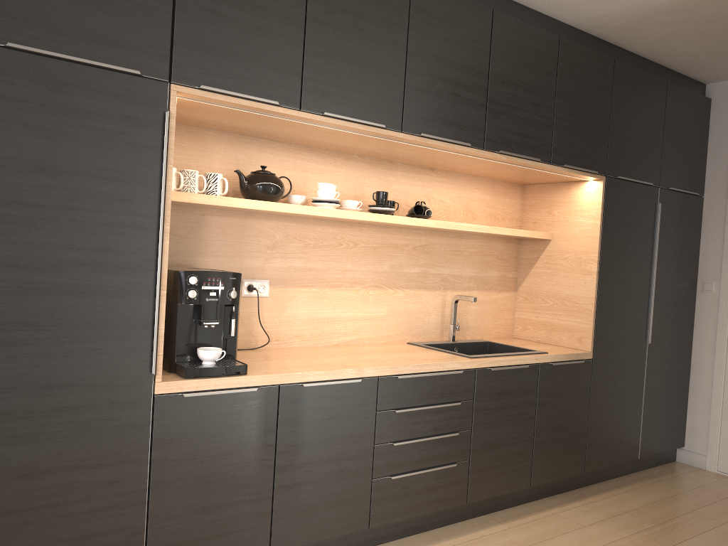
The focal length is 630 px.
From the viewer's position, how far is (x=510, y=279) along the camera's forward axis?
13.7ft

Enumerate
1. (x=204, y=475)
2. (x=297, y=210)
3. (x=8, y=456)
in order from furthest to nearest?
(x=297, y=210) > (x=204, y=475) > (x=8, y=456)

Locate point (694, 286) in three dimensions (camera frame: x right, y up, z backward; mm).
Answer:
(2336, -93, -4450)

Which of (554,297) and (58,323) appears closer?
(58,323)

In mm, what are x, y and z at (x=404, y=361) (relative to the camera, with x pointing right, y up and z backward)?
(195, -421, -3001)

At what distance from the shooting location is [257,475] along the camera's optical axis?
2482 millimetres

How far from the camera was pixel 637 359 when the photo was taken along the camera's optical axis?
13.3ft

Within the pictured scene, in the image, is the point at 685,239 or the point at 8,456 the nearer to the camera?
the point at 8,456

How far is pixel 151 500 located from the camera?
2.24m

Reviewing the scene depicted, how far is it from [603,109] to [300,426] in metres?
2.55

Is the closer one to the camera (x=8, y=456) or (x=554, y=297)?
(x=8, y=456)

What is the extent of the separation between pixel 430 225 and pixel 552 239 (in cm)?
104

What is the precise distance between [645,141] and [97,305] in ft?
11.1

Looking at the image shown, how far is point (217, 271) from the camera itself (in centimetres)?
244

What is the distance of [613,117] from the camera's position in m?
3.75

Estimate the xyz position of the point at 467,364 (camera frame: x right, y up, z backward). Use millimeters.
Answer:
(516, -456, -3145)

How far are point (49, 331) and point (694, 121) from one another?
418 cm

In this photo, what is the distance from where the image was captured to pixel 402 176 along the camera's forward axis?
141 inches

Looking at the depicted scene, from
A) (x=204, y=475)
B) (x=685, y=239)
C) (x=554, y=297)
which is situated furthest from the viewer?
(x=685, y=239)

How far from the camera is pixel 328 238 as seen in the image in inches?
130

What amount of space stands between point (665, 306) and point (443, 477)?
2.14m

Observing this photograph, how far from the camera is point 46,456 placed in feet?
6.65

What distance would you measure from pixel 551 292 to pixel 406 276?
3.33 ft
